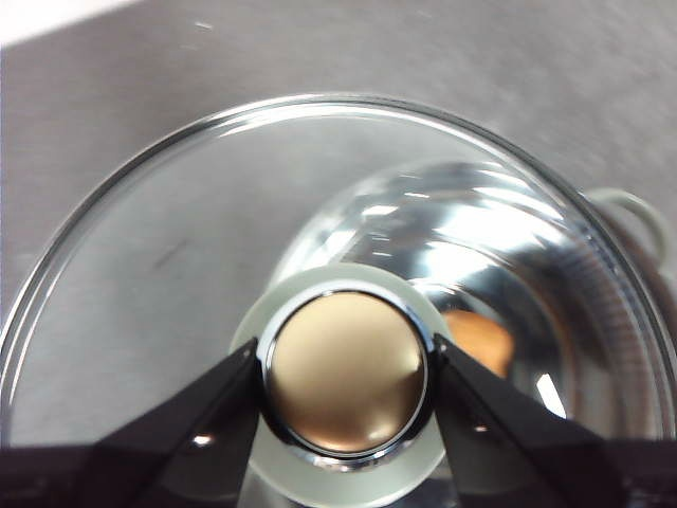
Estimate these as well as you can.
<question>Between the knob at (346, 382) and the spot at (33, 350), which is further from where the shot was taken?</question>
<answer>The spot at (33, 350).</answer>
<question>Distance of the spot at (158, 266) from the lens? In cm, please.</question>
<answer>41.0 cm.</answer>
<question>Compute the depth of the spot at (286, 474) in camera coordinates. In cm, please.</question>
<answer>11.8 cm.</answer>
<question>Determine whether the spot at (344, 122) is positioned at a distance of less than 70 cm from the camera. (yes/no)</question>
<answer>Yes.</answer>
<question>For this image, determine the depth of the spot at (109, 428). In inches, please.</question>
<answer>14.5 in.</answer>
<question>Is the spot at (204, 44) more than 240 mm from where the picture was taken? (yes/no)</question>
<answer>Yes.</answer>
